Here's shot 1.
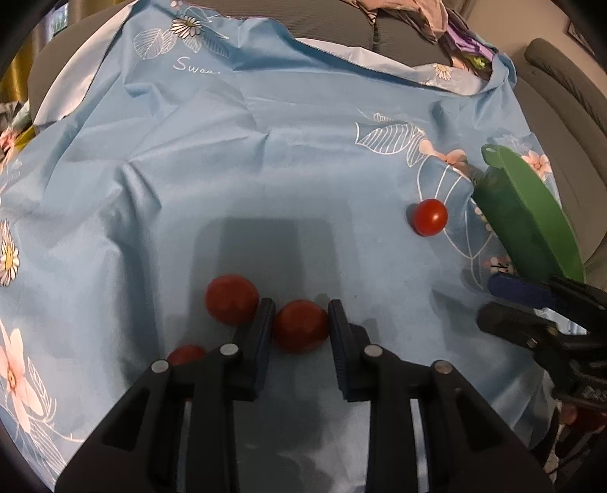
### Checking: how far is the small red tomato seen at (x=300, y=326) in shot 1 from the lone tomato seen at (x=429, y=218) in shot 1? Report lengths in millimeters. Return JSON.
{"result_mm": 131}

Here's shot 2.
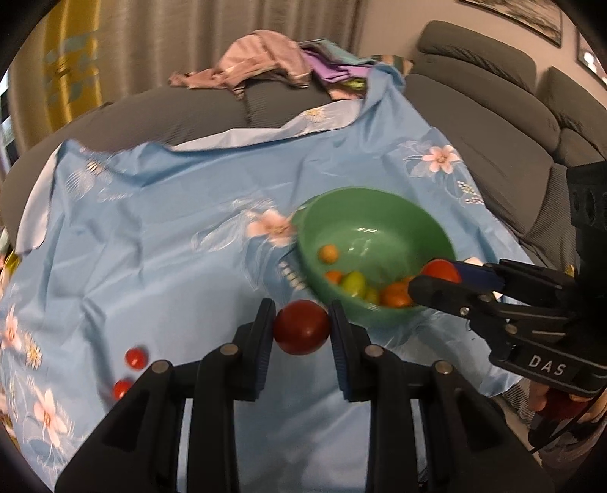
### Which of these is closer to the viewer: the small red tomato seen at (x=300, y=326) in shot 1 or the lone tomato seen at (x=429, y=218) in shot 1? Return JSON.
{"result": "small red tomato"}

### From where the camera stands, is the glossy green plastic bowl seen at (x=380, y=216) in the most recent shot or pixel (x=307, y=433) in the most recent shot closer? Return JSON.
{"result": "pixel (x=307, y=433) in the most recent shot"}

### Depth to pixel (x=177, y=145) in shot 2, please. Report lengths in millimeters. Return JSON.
{"result_mm": 437}

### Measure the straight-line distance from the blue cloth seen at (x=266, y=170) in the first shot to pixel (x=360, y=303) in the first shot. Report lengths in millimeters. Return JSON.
{"result_mm": 117}

